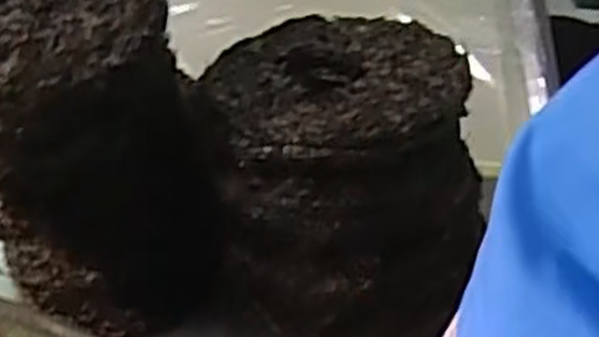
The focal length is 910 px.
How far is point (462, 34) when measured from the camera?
3.483 ft

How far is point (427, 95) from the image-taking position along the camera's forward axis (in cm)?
66.8

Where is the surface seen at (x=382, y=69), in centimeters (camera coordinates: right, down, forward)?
(6.5, -7.9, 72.3)

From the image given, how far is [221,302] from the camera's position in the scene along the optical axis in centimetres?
79.3

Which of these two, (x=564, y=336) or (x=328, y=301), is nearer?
(x=564, y=336)

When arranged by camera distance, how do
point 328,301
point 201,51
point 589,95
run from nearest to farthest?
point 589,95
point 328,301
point 201,51

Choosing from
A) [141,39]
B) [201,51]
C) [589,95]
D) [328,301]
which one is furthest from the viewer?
[201,51]

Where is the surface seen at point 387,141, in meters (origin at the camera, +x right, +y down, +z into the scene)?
(0.061, -0.019, 0.637)

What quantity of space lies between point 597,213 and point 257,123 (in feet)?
1.181

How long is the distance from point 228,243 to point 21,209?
0.166 meters

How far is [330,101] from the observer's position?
0.694 meters

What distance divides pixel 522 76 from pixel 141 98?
1.835 ft

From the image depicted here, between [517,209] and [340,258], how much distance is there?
0.382 meters

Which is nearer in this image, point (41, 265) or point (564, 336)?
point (564, 336)

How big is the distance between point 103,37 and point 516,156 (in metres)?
0.373

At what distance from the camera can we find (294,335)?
0.784 metres

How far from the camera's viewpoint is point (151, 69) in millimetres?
658

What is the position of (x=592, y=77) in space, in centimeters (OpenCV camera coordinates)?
(9.7, -3.0, 31.0)

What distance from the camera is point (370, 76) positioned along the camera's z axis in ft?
2.351

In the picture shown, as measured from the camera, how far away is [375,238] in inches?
27.14

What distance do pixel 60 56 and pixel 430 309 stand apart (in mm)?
369

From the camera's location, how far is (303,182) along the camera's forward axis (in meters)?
0.647

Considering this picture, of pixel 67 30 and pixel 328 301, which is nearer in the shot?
pixel 67 30
